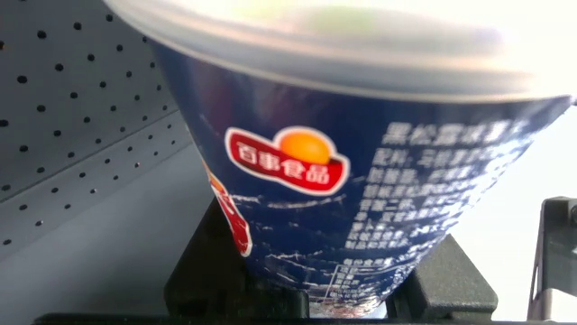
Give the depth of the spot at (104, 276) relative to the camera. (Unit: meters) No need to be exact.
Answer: approx. 0.34 m
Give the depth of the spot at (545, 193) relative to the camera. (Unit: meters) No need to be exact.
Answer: approx. 0.53 m
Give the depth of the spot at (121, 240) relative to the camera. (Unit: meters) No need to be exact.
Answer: approx. 0.34 m
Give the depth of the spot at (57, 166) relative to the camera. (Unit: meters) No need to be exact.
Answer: approx. 0.25 m
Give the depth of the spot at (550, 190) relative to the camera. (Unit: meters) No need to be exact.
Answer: approx. 0.52 m
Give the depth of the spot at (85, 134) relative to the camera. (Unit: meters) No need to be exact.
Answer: approx. 0.26 m
